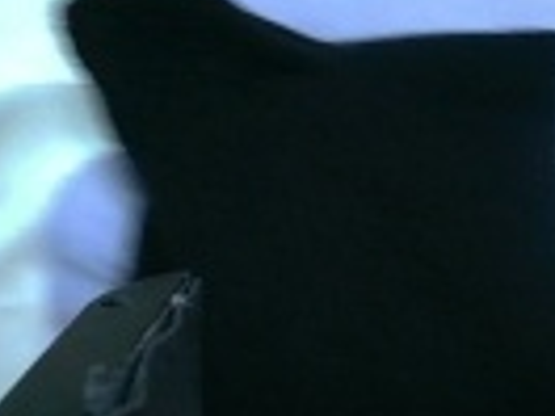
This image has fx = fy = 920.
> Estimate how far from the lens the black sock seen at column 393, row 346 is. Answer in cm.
I'd say 15.8 centimeters.
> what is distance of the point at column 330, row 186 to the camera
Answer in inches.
Around 6.8 inches.
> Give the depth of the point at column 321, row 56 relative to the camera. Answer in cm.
It's 18.8 centimeters away.
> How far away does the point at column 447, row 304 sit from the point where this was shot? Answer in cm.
The point at column 447, row 304 sits about 16.1 centimeters away.
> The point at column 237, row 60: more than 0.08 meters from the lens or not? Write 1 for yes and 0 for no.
1
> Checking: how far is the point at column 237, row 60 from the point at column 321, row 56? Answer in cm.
~1.7 centimeters
